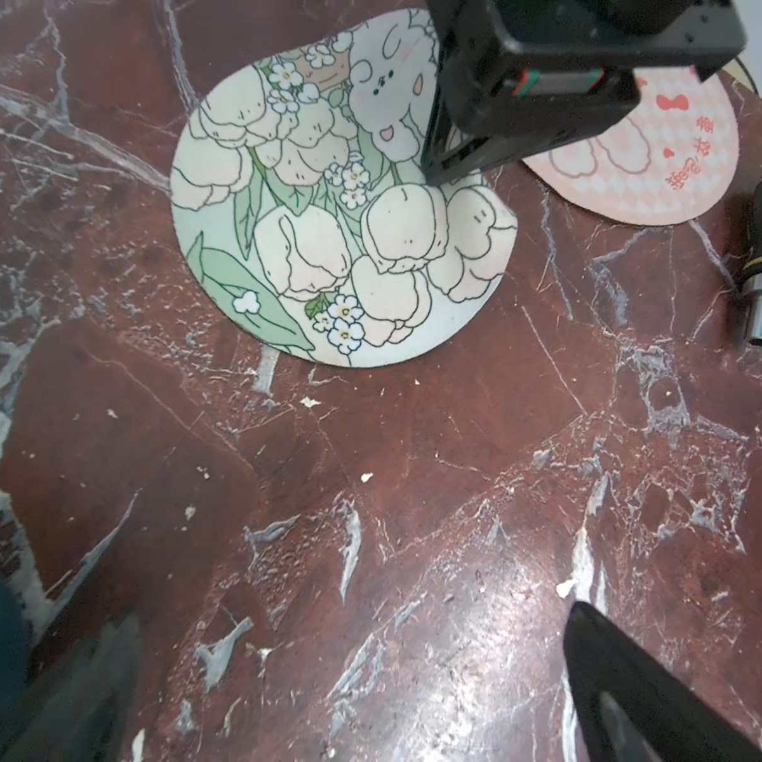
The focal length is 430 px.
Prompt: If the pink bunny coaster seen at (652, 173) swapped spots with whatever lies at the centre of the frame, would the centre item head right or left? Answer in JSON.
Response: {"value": "right"}

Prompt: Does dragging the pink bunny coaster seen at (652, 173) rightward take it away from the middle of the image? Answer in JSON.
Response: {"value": "yes"}

